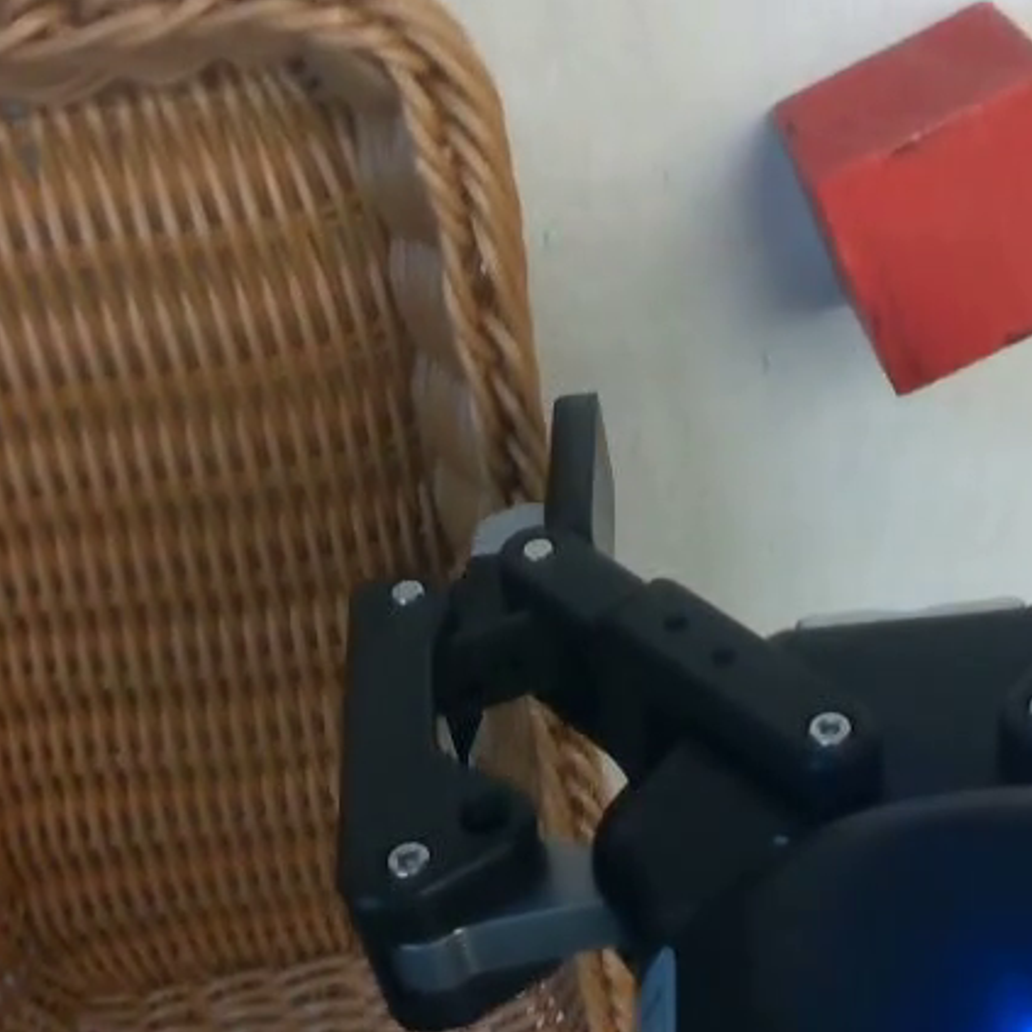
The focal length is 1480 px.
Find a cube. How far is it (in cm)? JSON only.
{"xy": [938, 157], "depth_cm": 27.4}
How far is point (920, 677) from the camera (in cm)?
15.0
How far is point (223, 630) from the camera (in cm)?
35.4
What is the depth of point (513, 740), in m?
0.345
